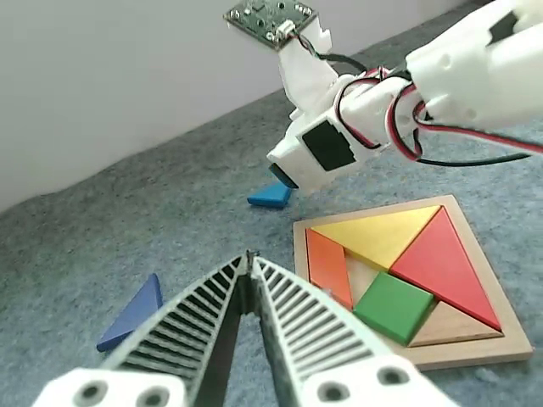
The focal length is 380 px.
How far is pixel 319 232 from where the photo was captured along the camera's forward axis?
288 mm

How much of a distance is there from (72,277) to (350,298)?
243mm

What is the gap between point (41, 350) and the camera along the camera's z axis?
28.6 cm

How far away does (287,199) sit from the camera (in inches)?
13.05

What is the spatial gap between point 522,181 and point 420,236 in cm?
9.7

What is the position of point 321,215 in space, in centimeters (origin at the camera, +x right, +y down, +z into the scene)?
(4.1, 1.1, 31.3)

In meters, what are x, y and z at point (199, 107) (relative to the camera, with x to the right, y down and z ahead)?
(-0.088, -0.118, 0.472)

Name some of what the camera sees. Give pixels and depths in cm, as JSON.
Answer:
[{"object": "red triangle", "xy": [441, 267], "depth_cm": 24.0}, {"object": "green square", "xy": [392, 308], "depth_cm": 22.9}, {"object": "orange parallelogram", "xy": [327, 267], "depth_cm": 26.3}, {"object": "yellow triangle", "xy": [382, 236], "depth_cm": 26.9}]

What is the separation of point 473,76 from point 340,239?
15.0cm

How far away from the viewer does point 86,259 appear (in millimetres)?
349

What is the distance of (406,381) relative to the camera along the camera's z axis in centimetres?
7.4

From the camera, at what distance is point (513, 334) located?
202 mm

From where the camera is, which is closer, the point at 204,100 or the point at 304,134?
the point at 304,134

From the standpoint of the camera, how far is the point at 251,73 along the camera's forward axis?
0.477 meters

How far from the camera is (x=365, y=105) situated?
0.187 m

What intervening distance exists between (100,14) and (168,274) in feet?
0.883

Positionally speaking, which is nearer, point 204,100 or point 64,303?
point 64,303

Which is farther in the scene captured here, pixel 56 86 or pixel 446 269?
pixel 56 86
